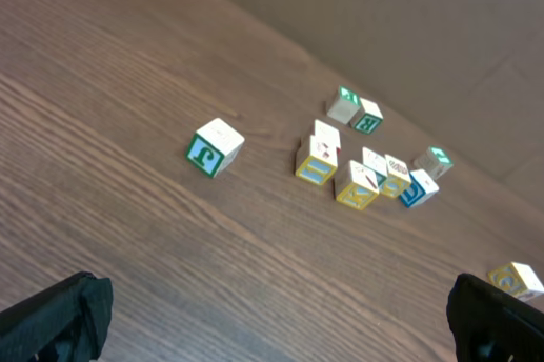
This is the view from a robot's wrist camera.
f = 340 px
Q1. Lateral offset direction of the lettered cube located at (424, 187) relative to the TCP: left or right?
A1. right

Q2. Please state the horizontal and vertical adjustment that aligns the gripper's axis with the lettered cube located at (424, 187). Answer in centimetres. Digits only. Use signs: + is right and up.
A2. 16.7, -10.1

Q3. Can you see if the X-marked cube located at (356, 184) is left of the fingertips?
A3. No.

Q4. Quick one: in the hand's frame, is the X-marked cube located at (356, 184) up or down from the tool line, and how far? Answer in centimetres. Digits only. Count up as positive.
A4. -7.3

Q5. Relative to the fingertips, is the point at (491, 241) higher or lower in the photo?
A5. Higher.

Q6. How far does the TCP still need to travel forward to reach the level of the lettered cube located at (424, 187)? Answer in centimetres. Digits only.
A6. 24.9

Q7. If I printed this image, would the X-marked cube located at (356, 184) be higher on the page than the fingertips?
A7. Yes.

